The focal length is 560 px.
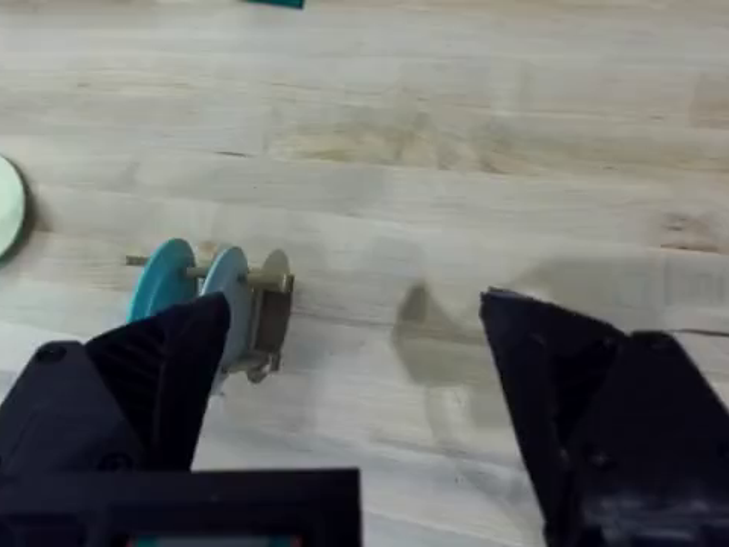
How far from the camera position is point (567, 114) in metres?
0.431

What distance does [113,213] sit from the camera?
20.24 inches

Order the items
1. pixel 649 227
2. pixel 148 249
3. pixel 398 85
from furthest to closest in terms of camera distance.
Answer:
pixel 148 249, pixel 398 85, pixel 649 227

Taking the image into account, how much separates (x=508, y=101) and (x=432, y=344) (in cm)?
20.2

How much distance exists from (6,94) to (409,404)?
50.0 centimetres

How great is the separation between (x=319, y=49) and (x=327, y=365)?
10.69 inches

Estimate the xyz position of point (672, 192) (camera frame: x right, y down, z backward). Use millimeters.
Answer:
(226, -60, -412)

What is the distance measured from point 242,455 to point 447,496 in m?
0.174

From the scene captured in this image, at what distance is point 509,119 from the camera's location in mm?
441

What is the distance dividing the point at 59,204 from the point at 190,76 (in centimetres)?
17.7

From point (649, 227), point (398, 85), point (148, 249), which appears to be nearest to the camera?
point (649, 227)

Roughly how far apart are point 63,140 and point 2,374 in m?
0.235

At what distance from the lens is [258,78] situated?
19.26 inches

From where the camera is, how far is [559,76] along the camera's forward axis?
1.423 ft

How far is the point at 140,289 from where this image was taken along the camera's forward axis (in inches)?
14.76

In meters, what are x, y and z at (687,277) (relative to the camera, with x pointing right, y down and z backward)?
(0.233, 0.003, -0.407)

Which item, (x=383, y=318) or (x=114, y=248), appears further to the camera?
(x=114, y=248)

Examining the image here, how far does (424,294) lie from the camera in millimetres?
448

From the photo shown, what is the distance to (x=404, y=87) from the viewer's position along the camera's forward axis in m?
0.460

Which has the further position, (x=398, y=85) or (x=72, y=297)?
(x=72, y=297)

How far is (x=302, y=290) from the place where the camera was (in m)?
0.470

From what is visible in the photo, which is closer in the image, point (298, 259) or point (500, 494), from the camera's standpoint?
point (500, 494)

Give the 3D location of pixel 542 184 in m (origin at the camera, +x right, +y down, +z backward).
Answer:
(0.138, -0.069, -0.433)
